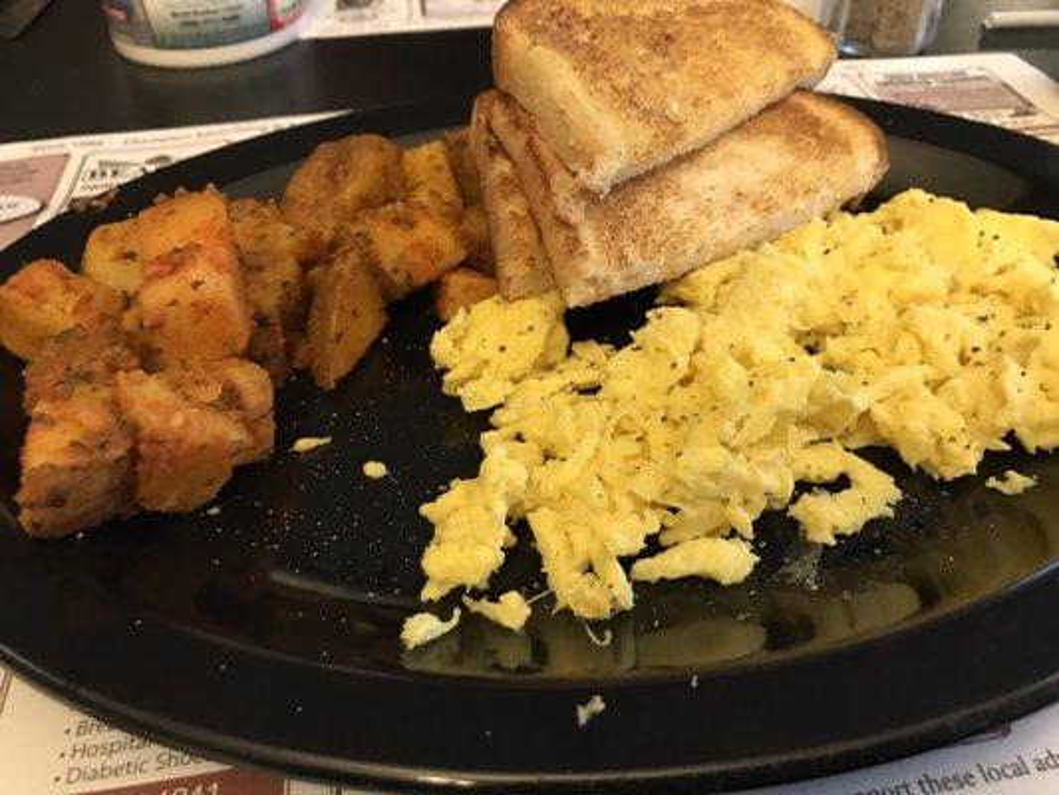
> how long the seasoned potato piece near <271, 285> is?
approx. 1.8 inches
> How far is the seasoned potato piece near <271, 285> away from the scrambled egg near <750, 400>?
approx. 4.8 inches
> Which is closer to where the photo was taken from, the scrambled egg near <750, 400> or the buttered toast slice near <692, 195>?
the scrambled egg
